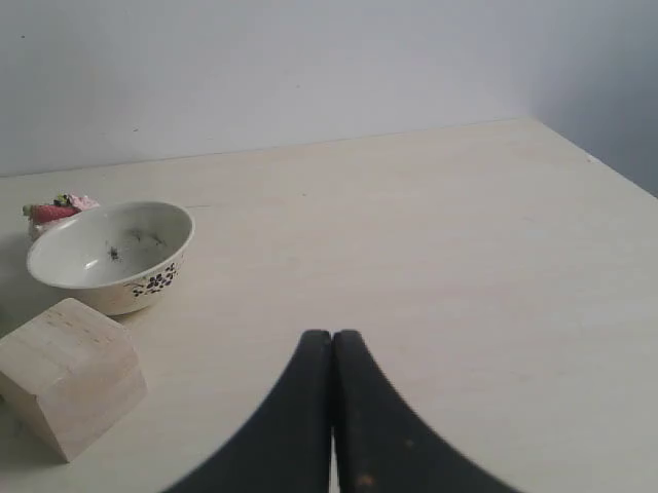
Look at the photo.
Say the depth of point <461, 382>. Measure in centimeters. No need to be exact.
approx. 34 cm
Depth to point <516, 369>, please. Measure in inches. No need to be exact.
approx. 14 in
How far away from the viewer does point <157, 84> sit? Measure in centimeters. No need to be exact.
approx. 62 cm
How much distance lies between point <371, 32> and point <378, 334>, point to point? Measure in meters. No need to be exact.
approx. 0.40 m
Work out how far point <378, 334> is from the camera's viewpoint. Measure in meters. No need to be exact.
approx. 0.38 m
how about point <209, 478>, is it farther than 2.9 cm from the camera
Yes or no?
yes
